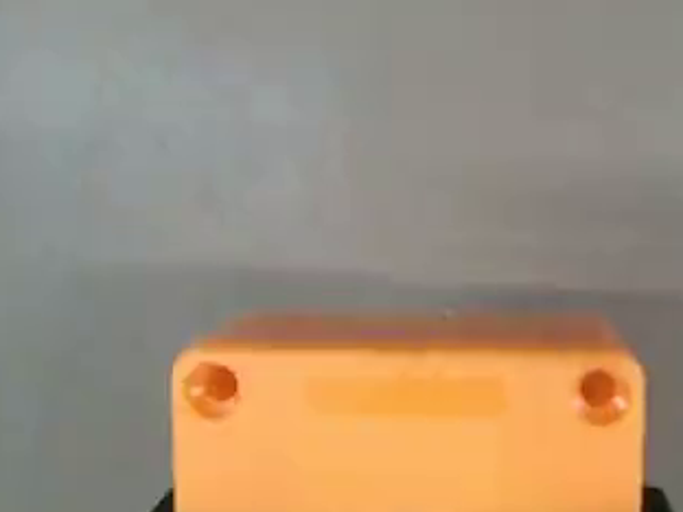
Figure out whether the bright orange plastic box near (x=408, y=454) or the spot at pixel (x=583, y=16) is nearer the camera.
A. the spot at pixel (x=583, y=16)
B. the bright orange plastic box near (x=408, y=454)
B
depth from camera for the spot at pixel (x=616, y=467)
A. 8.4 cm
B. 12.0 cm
B
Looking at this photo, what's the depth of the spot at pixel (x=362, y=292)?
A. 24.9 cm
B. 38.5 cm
A
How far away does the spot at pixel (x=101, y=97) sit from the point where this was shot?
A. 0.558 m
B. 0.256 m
B
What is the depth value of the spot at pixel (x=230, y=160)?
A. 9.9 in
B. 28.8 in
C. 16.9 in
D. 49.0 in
A
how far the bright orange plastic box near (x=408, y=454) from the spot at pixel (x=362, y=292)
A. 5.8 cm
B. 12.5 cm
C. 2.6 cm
B
